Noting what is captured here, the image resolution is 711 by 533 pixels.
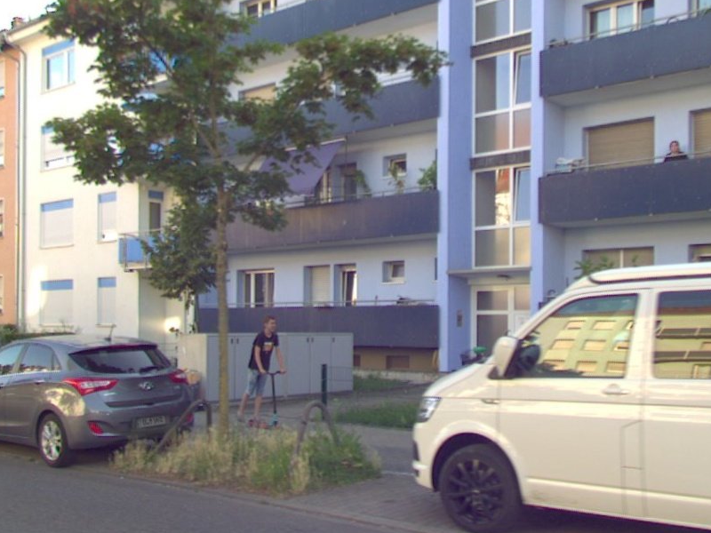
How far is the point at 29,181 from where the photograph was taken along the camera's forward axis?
33752mm

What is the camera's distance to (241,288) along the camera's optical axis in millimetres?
27895

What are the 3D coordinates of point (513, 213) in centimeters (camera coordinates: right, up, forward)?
(419, 136, 2384)

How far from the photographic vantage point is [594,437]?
6.16 m

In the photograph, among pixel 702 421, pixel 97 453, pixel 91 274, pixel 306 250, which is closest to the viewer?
pixel 702 421

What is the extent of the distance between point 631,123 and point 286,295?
36.1 ft

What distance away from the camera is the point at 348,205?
76.6ft

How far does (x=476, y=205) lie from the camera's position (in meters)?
22.5

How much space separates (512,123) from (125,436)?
14.4 m

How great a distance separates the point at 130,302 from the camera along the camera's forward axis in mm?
29431

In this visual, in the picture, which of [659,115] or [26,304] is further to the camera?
[26,304]

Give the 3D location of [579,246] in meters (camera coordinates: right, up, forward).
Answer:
(5.08, 0.43, 20.32)

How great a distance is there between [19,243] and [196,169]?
2684cm

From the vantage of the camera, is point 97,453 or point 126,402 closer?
point 126,402

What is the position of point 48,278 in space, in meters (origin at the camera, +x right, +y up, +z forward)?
(-11.41, -0.44, 32.73)

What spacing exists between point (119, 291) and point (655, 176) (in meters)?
18.4

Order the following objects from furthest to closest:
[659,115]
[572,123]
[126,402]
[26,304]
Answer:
[26,304]
[572,123]
[659,115]
[126,402]

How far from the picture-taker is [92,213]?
3104cm

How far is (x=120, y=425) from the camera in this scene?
32.7ft

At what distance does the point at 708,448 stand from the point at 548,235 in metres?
14.6

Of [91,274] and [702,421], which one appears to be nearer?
[702,421]

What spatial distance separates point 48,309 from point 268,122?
26075 mm

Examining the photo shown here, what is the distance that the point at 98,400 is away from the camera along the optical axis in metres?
9.85
